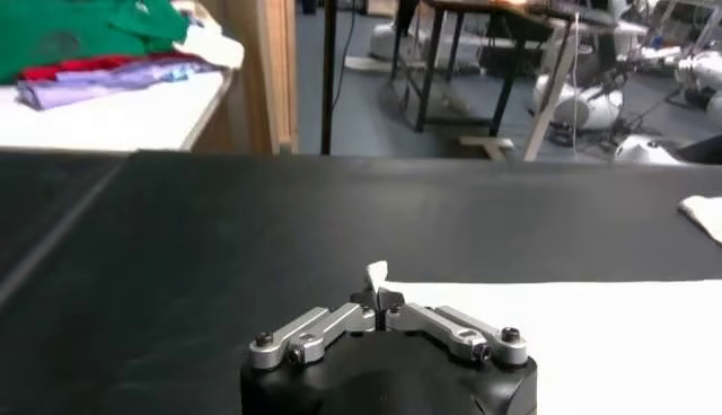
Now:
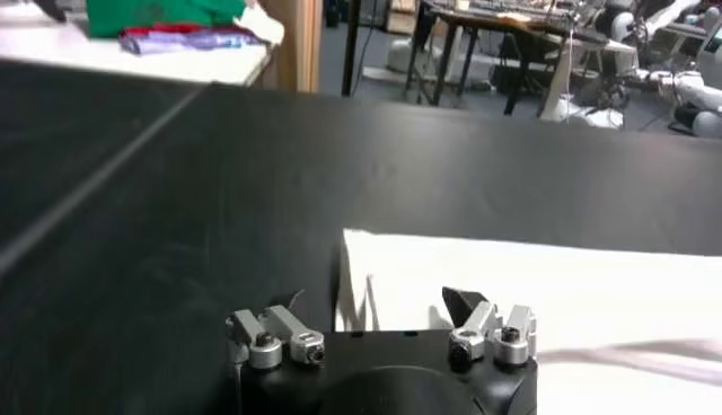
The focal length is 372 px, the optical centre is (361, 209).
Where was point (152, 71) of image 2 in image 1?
[56, 139]
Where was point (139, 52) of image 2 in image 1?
[39, 106]
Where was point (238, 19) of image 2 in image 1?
[180, 44]
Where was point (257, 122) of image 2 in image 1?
[193, 230]
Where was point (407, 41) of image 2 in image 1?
[390, 25]
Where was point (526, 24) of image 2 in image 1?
[522, 7]
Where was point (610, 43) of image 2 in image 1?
[620, 26]
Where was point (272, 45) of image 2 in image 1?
[230, 70]
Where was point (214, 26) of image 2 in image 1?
[149, 55]
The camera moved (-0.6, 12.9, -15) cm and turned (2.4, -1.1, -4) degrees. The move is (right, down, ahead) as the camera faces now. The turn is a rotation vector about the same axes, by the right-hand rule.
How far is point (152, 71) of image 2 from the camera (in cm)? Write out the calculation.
Same point in image 1: (56, 139)
Lens distortion: small
Without the rotation = (56, 139) rotated by (-2.4, 1.1, 4) degrees = (75, 136)
Disparity in x = 75 − 152 = -77 px
Pixels from centre = 75 − 361 = -286 px
Depth = (focal length × move right − pixels from centre × move ahead) / disparity = (372 × (-0.6) − (-286) × (-15)) / (-77) = (-223.2 − 4290) / (-77) = -4513.2 / (-77) = 58.6 cm
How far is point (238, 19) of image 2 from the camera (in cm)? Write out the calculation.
Same point in image 1: (180, 44)
Lens distortion: small
Without the rotation = (180, 44) rotated by (-2.4, 1.1, 4) degrees = (203, 52)
Disparity in x = 203 − 238 = -35 px
Pixels from centre = 203 − 361 = -158 px
Depth = (focal length × move right − pixels from centre × move ahead) / disparity = (372 × (-0.6) − (-158) × (-15)) / (-35) = (-223.2 − 2370) / (-35) = -2593.2 / (-35) = 74.1 cm
